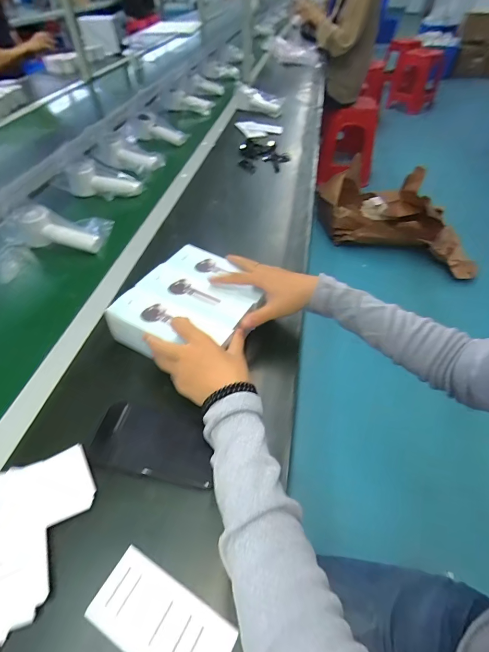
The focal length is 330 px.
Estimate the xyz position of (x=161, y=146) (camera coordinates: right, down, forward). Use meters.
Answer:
(-0.255, -0.549, 1.012)

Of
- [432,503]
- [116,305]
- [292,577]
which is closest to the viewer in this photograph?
[292,577]

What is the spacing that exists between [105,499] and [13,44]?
269.6 centimetres

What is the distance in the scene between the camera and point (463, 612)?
1.281 feet

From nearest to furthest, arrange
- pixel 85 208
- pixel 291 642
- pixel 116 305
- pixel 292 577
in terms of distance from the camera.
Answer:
pixel 291 642
pixel 292 577
pixel 116 305
pixel 85 208

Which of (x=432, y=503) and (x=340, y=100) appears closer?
(x=432, y=503)

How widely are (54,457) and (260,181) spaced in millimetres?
694

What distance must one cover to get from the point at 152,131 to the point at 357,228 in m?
1.250

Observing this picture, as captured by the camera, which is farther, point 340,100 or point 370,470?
point 340,100

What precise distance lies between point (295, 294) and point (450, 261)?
1729mm

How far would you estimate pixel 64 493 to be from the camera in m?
0.329

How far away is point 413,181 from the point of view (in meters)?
1.836

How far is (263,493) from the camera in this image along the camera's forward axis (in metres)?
0.265

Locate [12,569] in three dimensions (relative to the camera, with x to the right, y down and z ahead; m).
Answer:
(-0.203, 0.214, 0.289)

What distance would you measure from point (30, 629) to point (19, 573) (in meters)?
0.043

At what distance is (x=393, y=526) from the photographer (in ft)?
1.686

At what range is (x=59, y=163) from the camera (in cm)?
74.2

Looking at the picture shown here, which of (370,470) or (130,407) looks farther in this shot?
(370,470)

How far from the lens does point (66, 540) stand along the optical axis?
311 mm

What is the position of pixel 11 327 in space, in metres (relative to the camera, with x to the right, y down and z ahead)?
(-0.497, 0.004, 0.702)

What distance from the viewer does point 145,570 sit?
0.301m

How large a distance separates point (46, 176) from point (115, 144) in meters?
0.198

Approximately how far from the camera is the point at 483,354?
35.4 centimetres
